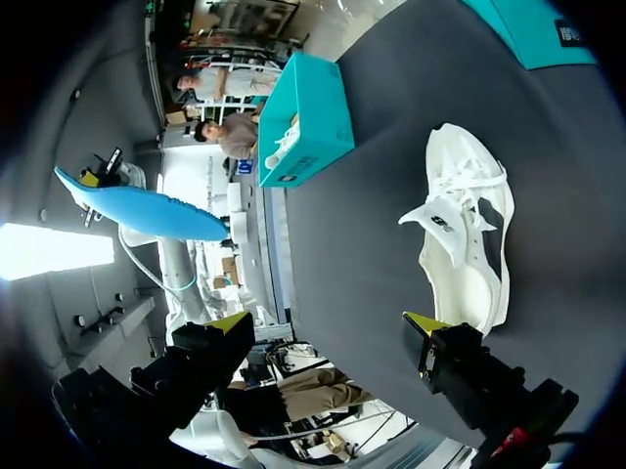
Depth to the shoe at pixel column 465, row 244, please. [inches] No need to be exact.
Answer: 6 in from the camera.
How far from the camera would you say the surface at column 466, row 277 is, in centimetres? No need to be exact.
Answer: That's 19 cm.
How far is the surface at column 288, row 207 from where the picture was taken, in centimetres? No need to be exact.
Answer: 84 cm, roughly.
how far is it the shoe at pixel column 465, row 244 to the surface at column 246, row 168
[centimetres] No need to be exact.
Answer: My estimate is 167 cm.
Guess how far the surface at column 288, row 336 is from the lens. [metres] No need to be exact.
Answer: Maybe 2.09 m.
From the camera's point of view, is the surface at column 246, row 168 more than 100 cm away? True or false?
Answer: true
